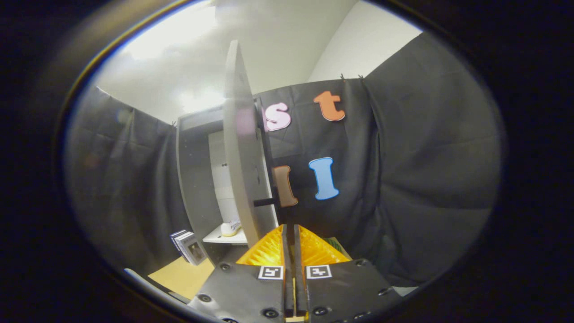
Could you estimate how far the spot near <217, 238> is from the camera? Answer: Maybe 50.4cm.
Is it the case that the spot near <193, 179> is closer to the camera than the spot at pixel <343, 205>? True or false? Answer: True
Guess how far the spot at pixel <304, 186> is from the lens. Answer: Somewhere near 93.8cm.
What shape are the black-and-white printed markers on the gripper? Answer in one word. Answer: Square
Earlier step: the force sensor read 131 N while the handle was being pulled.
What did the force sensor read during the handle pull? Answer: The force sensor read 131 N.
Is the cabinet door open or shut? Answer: The cabinet door is open.
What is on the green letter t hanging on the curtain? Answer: The letter t is orange, not green.
